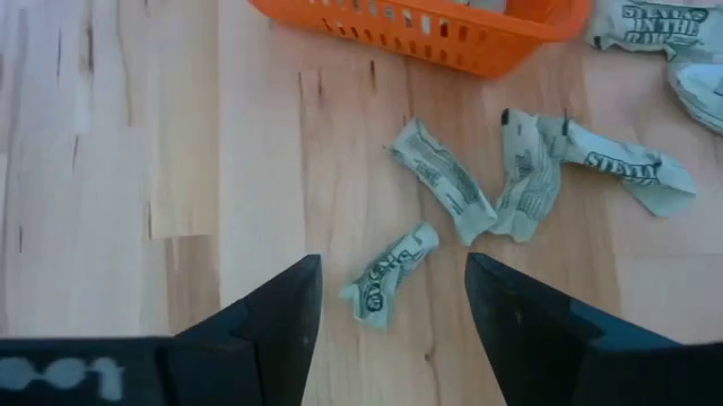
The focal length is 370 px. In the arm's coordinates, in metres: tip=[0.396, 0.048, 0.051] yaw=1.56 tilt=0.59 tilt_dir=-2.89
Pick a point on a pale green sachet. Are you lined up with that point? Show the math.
Pale green sachet: pixel (369, 292)
Going straight down, the gripper lands at: (407, 274)
Error right in the picture ≈ -0.017 m
Error up in the picture ≈ -0.007 m
Picture right, in the arm's axes = (cos(yaw), sin(yaw)) = (cos(1.56), sin(1.56)) = (0.011, 1.000)
Picture up, in the arm's axes = (-sin(yaw), cos(yaw)) = (-1.000, 0.011)
Move = error right × picture right + error up × picture up = -0.017 × (0.011, 1.000) + (-0.007) × (-1.000, 0.011) = (0.007, -0.017) m
Target = tip + move = (0.396, 0.048) + (0.007, -0.017) = (0.403, 0.031) m
Length of the move = √(0.007² + (-0.017)²) = 0.018 m
Lined up (within 0.02 m)? 0.018 < 0.02, so yes
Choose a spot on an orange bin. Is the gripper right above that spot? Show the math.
Orange bin: pixel (472, 40)
Going straight down, the gripper lands at: (407, 274)
Error right in the picture ≈ 0.028 m
Error up in the picture ≈ 0.082 m
Picture right, in the arm's axes = (cos(yaw), sin(yaw)) = (cos(1.56), sin(1.56)) = (0.011, 1.000)
Picture up, in the arm's axes = (-sin(yaw), cos(yaw)) = (-1.000, 0.011)
Move = error right × picture right + error up × picture up = 0.028 × (0.011, 1.000) + 0.082 × (-1.000, 0.011) = (-0.082, 0.029) m
Target = tip + move = (0.396, 0.048) + (-0.082, 0.029) = (0.314, 0.077) m
Length of the move = √((-0.082)² + 0.029²) = 0.087 m
Lined up (within 0.02 m)? 0.087 ≥ 0.02, so no
